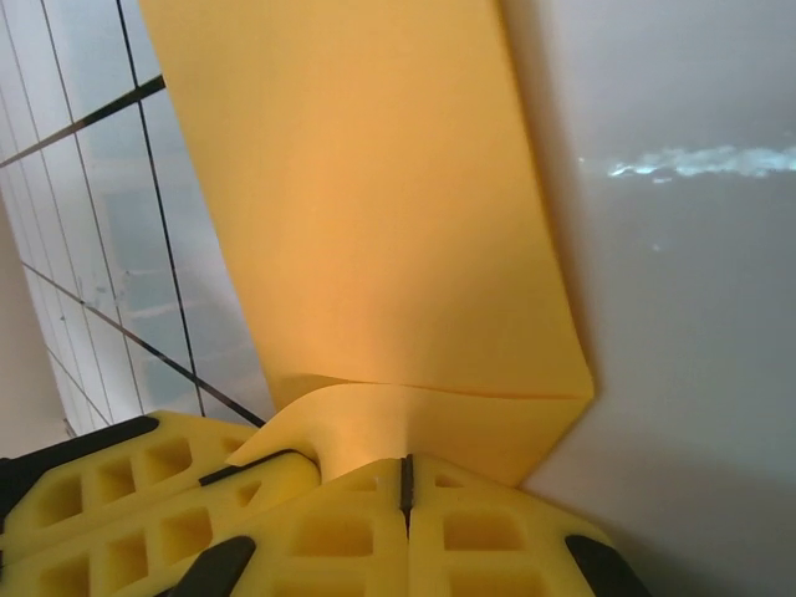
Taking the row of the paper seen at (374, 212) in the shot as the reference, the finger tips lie below it.
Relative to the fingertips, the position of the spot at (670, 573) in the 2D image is lower.
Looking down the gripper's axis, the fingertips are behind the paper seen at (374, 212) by 1.6 cm.
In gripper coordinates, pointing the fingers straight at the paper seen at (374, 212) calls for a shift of 0.6 cm left and 4.8 cm up.
